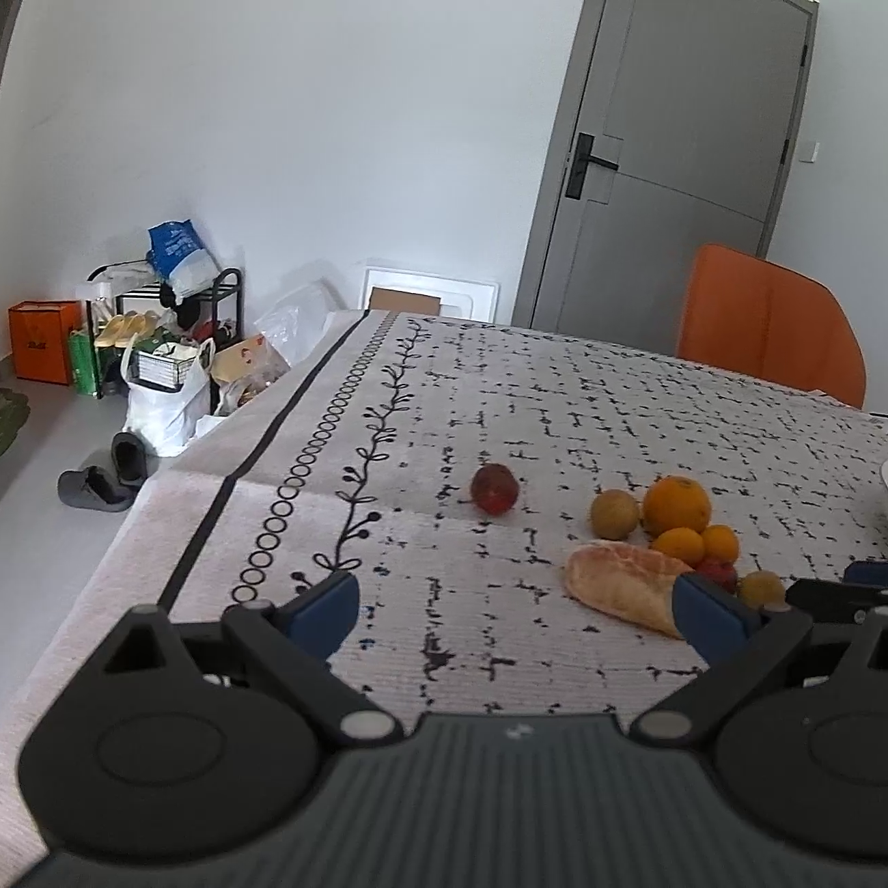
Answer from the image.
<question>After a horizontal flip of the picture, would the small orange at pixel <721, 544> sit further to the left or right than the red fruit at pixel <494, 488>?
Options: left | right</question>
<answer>left</answer>
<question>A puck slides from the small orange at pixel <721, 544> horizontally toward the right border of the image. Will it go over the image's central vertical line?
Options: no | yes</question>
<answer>no</answer>
